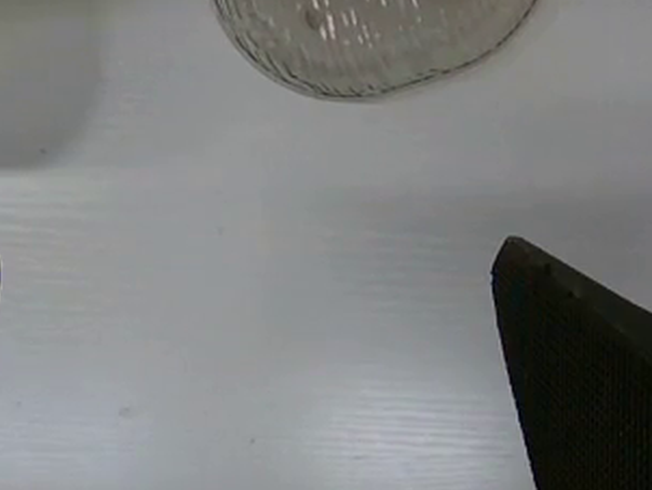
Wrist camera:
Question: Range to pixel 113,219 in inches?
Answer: The depth is 14.2 in.

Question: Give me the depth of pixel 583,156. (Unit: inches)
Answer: 14.7 in from the camera.

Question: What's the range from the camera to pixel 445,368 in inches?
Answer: About 15.1 in from the camera.

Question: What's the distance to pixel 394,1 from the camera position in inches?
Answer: Close to 13.9 in.

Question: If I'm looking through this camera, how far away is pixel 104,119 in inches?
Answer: Somewhere near 13.9 in.

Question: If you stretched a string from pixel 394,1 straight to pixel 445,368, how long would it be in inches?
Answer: Around 6.3 in.

